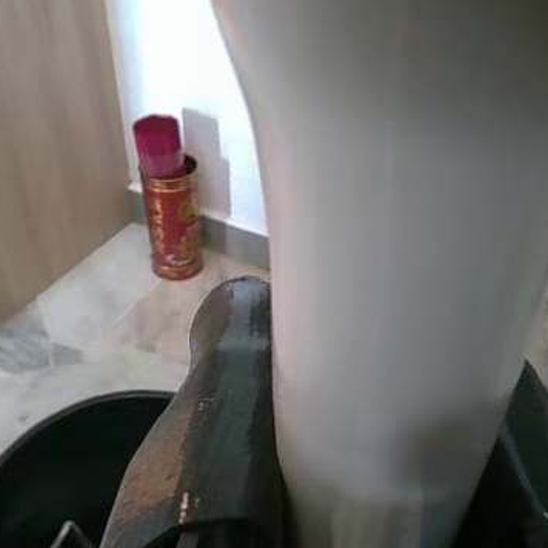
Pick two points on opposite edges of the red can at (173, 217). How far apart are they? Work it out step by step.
Real span ≈ 9.2 cm
Endpoints: (148, 220), (198, 216)
Span in the image = sqrt((198 - 148)^2 + (220 - 216)^2) = 50 px
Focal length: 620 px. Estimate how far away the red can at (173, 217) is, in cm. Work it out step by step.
Depth = focal length * real span / span in the image = 620 * 9.2 / 50 = 114.1 cm
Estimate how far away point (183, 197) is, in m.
1.103
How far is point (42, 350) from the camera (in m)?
1.060
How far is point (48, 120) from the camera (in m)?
1.045
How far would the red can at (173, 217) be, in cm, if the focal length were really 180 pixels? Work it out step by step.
Depth = focal length * real span / span in the image = 180 * 9.2 / 50 = 33.1 cm
